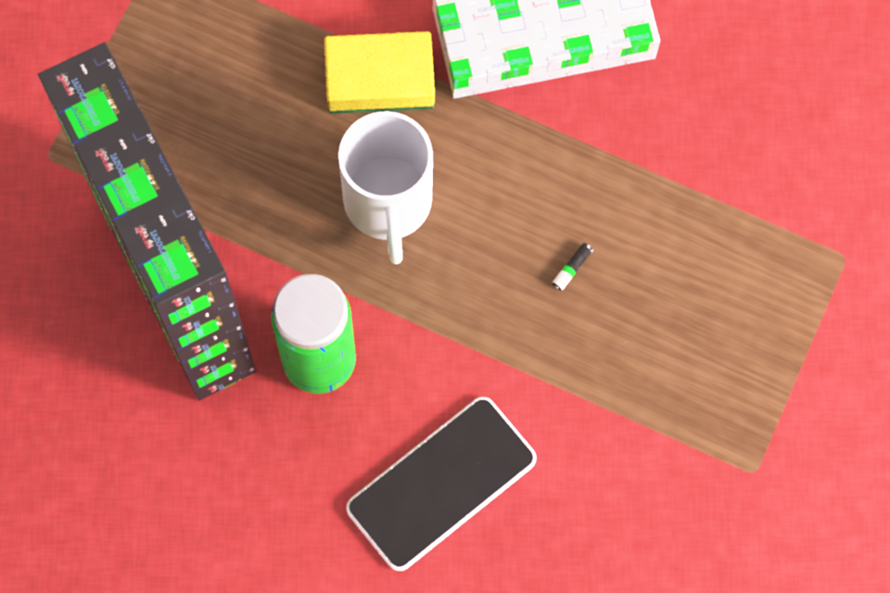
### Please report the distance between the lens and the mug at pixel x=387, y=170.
~1.71 metres

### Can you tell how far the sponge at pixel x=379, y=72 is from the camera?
~1.70 metres

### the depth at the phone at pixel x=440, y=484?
~1.63 metres

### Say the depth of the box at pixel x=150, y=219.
~1.40 metres

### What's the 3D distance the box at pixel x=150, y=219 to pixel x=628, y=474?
~0.47 metres

